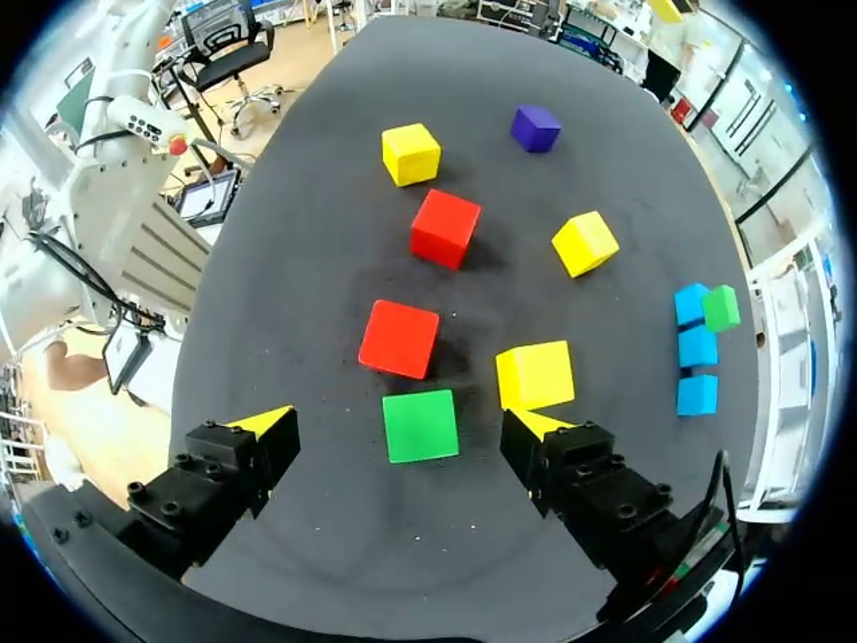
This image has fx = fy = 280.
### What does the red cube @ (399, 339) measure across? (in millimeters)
About 30 millimeters.

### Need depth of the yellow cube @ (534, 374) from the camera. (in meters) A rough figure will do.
About 0.12 meters from the camera.

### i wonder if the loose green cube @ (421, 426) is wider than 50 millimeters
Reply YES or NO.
NO.

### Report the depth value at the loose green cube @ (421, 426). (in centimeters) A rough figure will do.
The depth is 11 centimeters.

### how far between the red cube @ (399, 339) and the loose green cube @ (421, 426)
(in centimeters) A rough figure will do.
~4 centimeters

